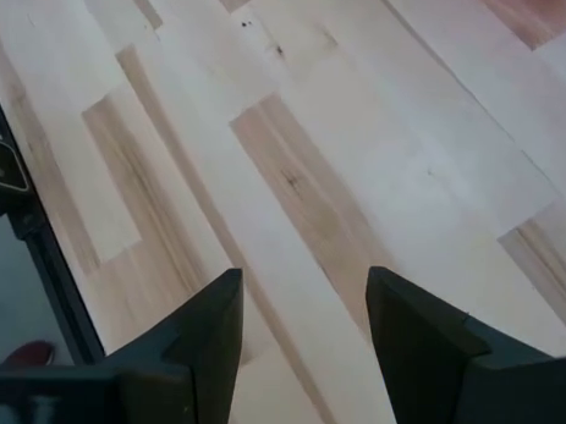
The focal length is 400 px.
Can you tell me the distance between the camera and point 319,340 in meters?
0.223

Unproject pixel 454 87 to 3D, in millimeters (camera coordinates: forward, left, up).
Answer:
(246, -104, 76)

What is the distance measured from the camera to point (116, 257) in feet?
0.833

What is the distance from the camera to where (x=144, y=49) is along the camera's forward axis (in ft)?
0.952

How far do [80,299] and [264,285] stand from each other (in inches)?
4.83

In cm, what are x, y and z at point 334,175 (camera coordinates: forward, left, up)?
(24.5, -3.1, 2.2)

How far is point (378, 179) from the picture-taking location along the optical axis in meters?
0.240

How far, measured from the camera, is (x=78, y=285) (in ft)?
0.830

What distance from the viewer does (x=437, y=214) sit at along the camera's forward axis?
0.230 metres

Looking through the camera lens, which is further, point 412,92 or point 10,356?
point 10,356

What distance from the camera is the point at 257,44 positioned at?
0.276 m

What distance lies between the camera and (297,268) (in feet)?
0.770

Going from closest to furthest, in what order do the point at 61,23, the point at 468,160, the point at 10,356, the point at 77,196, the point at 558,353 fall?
the point at 558,353 < the point at 468,160 < the point at 77,196 < the point at 61,23 < the point at 10,356

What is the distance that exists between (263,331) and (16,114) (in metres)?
0.252

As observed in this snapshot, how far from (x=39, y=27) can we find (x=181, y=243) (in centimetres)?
22.7

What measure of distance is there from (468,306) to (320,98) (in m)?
0.151

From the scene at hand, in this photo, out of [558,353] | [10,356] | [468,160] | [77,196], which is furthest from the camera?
[10,356]

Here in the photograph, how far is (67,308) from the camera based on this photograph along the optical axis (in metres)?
0.249

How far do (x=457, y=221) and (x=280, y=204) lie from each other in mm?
102

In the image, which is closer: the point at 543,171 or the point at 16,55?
the point at 543,171

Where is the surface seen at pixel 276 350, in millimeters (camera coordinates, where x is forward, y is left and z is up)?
(225, 4, -79)

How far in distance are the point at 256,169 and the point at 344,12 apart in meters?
0.124
